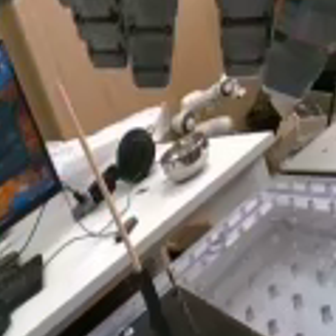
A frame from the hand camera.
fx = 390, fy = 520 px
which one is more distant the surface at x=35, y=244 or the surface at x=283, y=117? The surface at x=283, y=117.
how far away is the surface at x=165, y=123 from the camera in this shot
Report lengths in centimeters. 127 centimeters.
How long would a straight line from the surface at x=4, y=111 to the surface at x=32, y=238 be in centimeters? 30 centimeters.
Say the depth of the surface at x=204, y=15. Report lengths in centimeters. 310 centimeters.
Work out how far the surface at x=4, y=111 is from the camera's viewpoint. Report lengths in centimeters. 95 centimeters.
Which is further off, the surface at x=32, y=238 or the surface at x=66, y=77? The surface at x=66, y=77.
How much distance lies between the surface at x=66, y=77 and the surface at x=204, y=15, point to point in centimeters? 118 centimeters.
